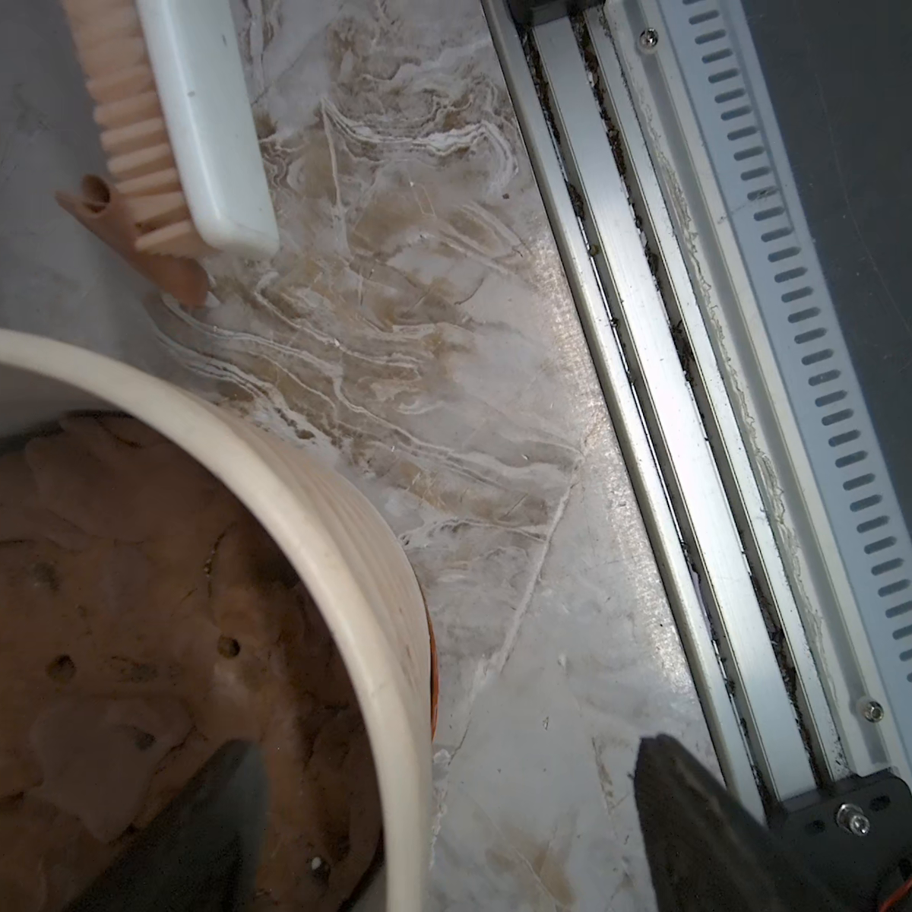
**Q: fingertip offset to the scrub brush at pixel x=156, y=49 in gripper frame, in meters? Return JSON. Count right and down and forward as positive.**
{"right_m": -0.068, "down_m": -0.116, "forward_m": 0.083}

